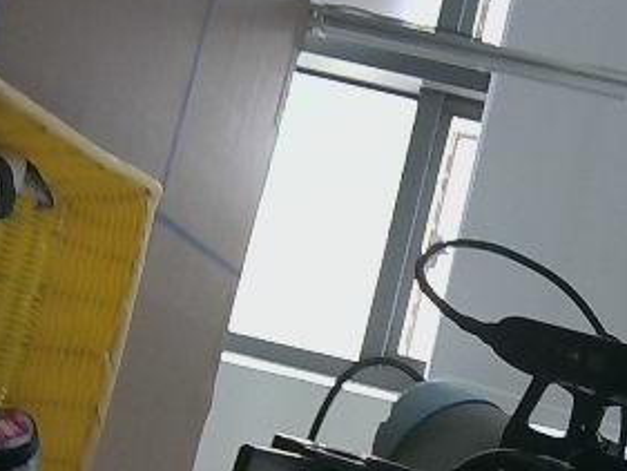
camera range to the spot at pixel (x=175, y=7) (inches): 41.5
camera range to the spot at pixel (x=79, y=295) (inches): 34.5
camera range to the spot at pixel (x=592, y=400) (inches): 18.6
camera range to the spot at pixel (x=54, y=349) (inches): 34.4
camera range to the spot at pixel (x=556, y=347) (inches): 18.5
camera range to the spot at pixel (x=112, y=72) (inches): 37.1
